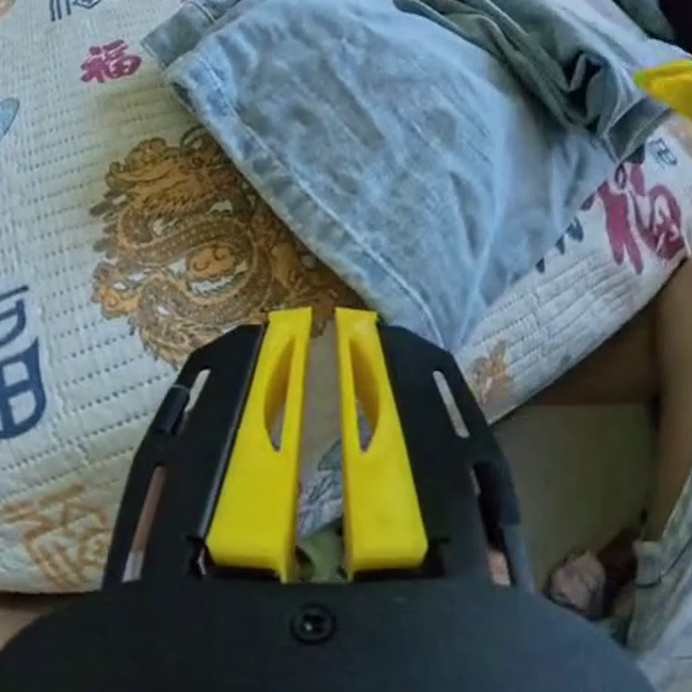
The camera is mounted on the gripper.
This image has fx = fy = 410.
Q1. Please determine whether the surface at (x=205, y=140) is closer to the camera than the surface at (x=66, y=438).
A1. No

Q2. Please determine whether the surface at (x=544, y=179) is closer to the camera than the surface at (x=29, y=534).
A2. No

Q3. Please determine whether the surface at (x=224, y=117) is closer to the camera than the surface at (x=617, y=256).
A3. Yes

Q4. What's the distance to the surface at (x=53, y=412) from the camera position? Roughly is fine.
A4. Looks like 0.20 m.

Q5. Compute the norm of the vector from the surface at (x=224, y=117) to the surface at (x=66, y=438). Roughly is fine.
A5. 0.21 m or so.

